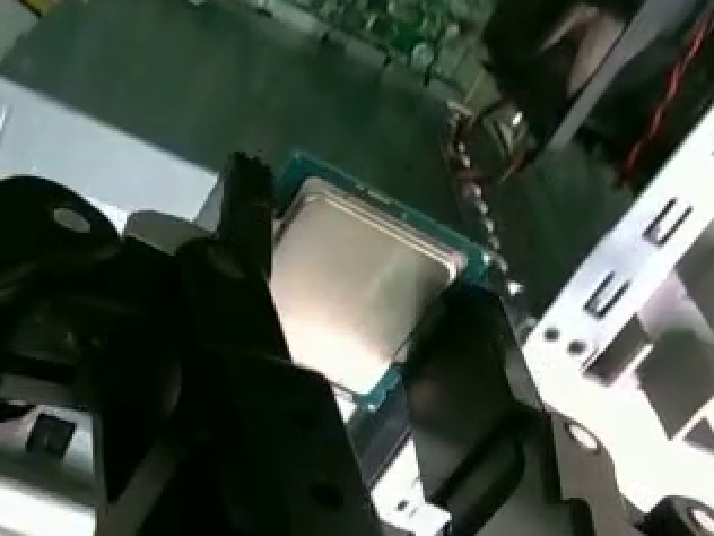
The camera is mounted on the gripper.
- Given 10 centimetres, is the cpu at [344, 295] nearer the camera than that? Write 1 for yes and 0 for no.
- 0
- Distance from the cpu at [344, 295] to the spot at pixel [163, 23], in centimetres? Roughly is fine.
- 16 centimetres.
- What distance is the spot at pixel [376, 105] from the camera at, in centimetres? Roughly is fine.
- 31 centimetres.
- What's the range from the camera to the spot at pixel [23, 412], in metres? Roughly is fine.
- 0.10 metres.
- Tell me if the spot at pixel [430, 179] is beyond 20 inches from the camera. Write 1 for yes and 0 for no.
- 0
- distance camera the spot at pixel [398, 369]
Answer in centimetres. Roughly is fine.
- 16 centimetres.
